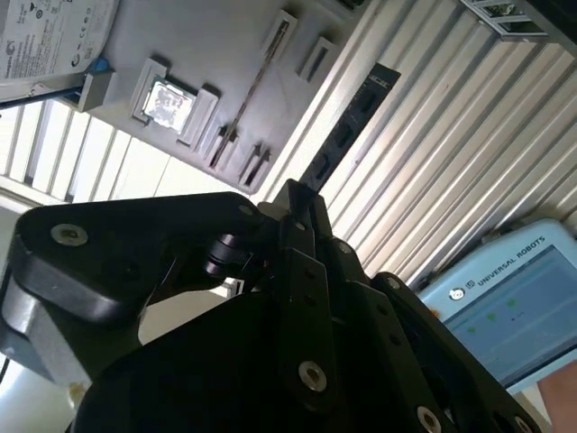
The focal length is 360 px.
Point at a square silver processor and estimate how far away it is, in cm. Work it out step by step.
Position in the image: (169, 104)
Edge pixels: (148, 96), (189, 115)
Size in pixels = √((189 − 148)² + (115 − 96)²) = 45 px
True size ≈ 3.7 cm
Distance from the camera = focal length × true size / size in pixels = 360 × 3.7 / 45 = 29.6 cm
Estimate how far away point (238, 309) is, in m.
0.08
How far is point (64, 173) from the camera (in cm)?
35.1
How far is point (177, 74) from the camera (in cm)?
30.3
